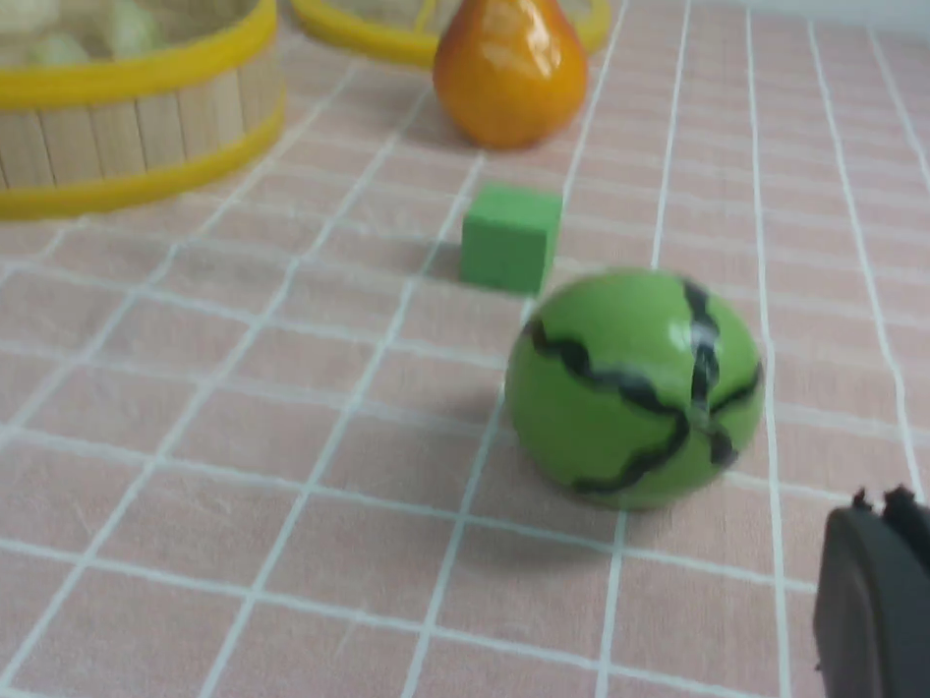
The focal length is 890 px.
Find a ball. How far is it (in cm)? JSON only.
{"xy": [632, 381], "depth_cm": 23.1}
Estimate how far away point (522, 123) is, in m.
0.46
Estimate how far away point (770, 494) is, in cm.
29.0
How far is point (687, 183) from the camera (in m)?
0.47
